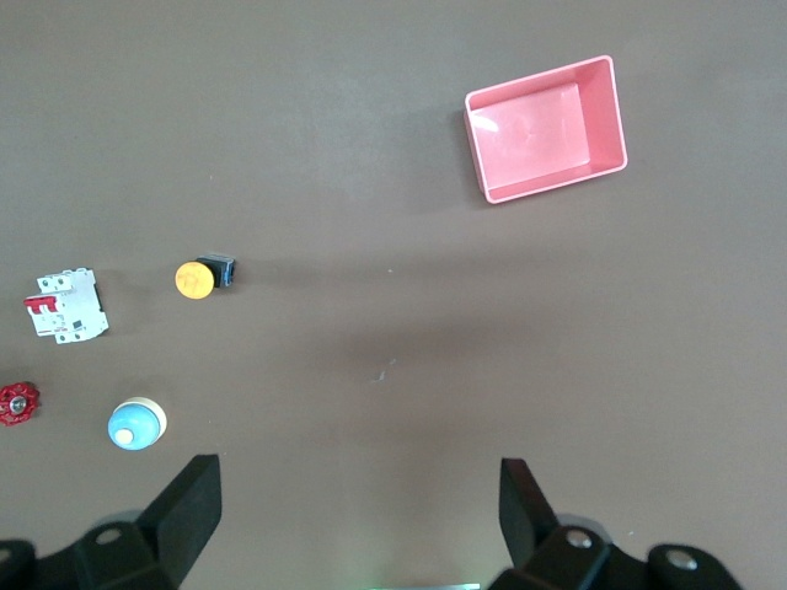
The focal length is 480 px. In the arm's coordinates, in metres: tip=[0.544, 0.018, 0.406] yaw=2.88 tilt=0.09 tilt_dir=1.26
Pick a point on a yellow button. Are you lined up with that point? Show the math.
Yellow button: at (192, 277)
Going straight down, the gripper lands at: (385, 276)
Error right in the picture ~ -0.197 m
Error up in the picture ~ 0.013 m
Picture right, in the arm's axes = (cos(yaw), sin(yaw)) = (cos(2.88), sin(2.88)) = (-0.966, 0.259)
Picture up, in the arm's axes = (-sin(yaw), cos(yaw)) = (-0.259, -0.966)
Move = error right * picture right + error up * picture up = -0.197 * (-0.966, 0.259) + 0.013 * (-0.259, -0.966) = (0.187, -0.064) m
New position = tip + move = (0.544, 0.018) + (0.187, -0.064) = (0.731, -0.046) m
Length of the move = sqrt(0.187**2 + (-0.064)**2) = 0.198 m
Lined up (within 0.02 m)? 0.198 >= 0.02, so no
